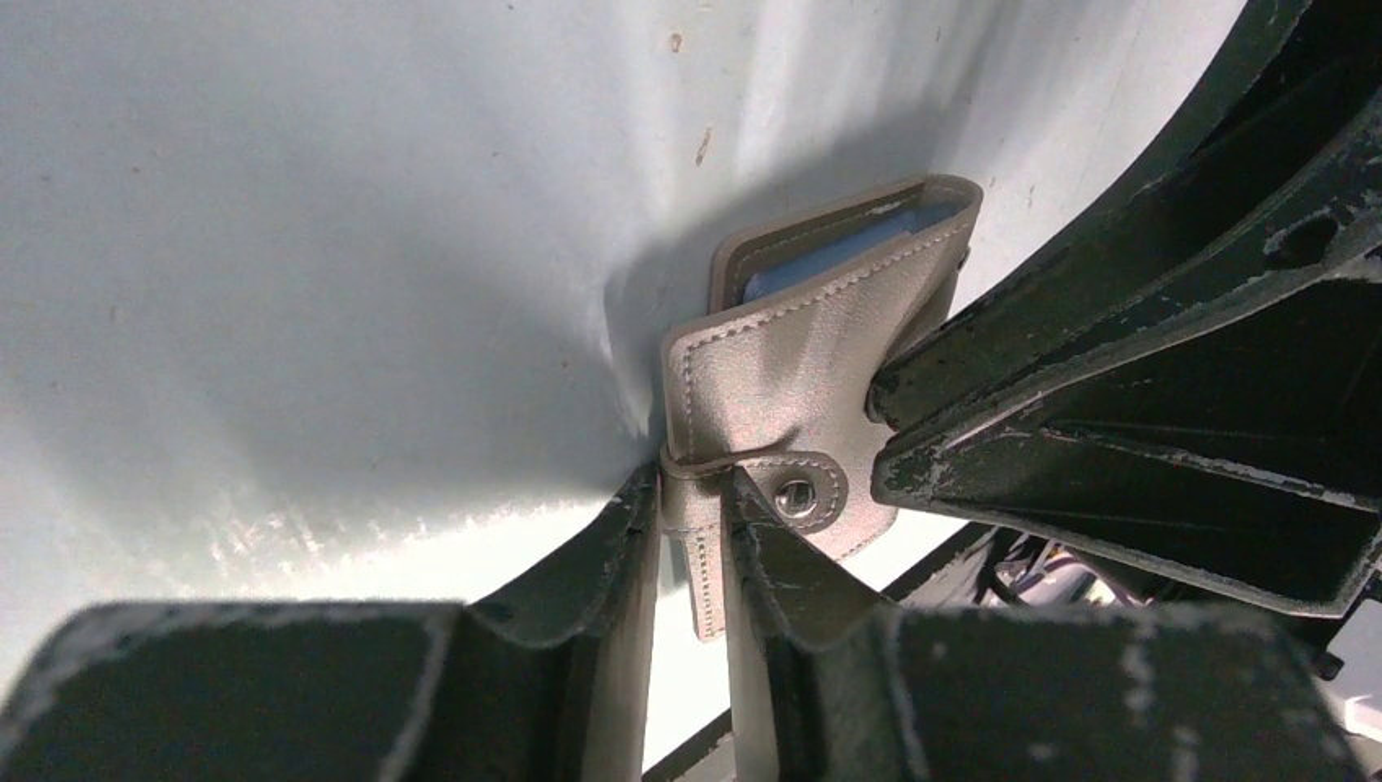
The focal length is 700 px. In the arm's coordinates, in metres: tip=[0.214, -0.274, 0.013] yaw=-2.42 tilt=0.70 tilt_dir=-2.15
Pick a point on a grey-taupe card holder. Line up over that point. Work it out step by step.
Grey-taupe card holder: pixel (827, 277)
Spot straight below the gripper: (688, 481)
Offset right in the picture ~ 0.032 m
Offset up in the picture ~ 0.040 m
Picture right, in the arm's axes = (cos(yaw), sin(yaw)) = (cos(-2.42), sin(-2.42)) = (-0.751, -0.661)
Picture up, in the arm's axes = (-sin(yaw), cos(yaw)) = (0.661, -0.751)
Move = offset right * picture right + offset up * picture up = 0.032 * (-0.751, -0.661) + 0.040 * (0.661, -0.751) = (0.002, -0.051) m
Goal = tip + move = (0.214, -0.274) + (0.002, -0.051) = (0.216, -0.325) m
Length of the move = sqrt(0.002**2 + (-0.051)**2) = 0.051 m
Lined up to begin with (within 0.02 m)? 0.051 >= 0.02, so no
